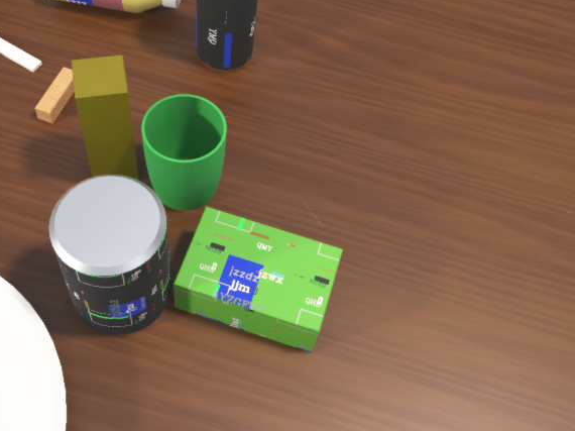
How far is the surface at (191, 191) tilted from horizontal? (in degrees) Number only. 86
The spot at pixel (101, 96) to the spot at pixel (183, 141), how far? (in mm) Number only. 112
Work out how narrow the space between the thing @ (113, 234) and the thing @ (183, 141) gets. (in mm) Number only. 39
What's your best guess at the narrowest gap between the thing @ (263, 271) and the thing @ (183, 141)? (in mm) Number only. 19
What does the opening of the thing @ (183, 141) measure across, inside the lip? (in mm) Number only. 59
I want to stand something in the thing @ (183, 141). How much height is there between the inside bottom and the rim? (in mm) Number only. 76
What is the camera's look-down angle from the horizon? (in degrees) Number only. 60
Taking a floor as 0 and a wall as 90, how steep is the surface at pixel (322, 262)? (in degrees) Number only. 0
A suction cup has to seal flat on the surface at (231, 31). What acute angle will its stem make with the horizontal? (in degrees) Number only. 0
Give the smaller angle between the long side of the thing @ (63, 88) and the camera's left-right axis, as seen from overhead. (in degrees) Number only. 71
